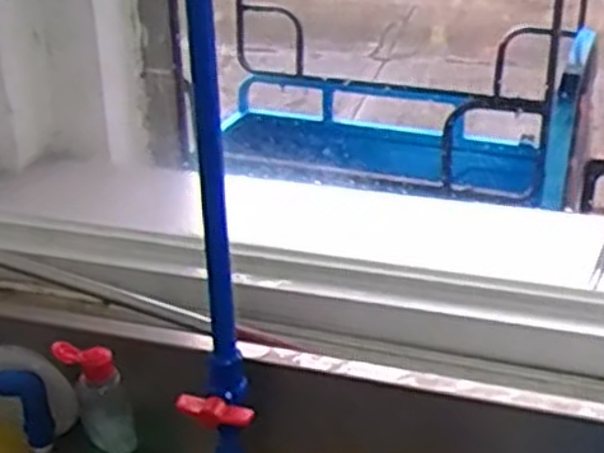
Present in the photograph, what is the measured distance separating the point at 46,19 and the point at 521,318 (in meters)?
0.729

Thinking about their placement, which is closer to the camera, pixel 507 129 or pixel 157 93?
pixel 157 93

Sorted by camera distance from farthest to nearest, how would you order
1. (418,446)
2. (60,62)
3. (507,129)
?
(507,129) → (60,62) → (418,446)

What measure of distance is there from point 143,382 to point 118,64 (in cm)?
59.0

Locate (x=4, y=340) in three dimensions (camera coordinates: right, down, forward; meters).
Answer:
(-0.289, 0.111, 0.861)

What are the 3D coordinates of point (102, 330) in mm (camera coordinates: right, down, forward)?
(-189, 98, 844)

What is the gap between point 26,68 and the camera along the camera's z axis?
4.054 ft

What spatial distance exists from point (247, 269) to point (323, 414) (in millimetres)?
163

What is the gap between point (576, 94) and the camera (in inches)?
85.01

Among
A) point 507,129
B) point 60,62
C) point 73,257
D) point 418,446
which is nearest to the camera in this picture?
point 418,446

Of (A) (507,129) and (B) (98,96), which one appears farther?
(A) (507,129)

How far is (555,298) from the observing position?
0.839 m

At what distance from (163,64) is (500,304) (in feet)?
2.132

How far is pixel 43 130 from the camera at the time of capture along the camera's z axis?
131.8 centimetres

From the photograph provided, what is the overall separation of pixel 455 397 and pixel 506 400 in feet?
0.137

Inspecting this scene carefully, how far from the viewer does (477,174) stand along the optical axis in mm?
2652

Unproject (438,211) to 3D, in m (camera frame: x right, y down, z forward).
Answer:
(0.173, -0.019, 1.153)

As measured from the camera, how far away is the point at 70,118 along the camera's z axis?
1307 mm

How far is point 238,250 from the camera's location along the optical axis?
0.896m

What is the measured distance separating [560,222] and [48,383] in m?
0.643

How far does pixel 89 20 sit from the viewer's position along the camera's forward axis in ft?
3.914

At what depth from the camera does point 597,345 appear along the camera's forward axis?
32.06 inches

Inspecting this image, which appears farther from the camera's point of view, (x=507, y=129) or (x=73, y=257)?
(x=507, y=129)
